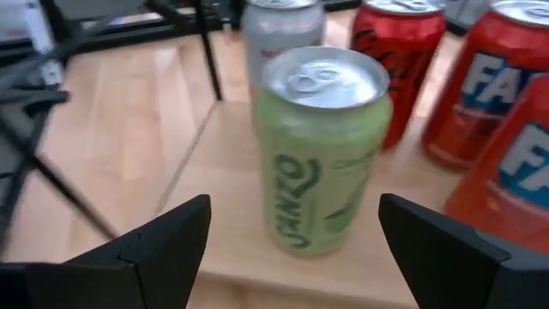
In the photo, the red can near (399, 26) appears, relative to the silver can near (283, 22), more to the right.
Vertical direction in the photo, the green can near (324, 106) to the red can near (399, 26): up.
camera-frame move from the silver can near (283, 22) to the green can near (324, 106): 1.3 cm right, 7.3 cm down and 8.2 cm back
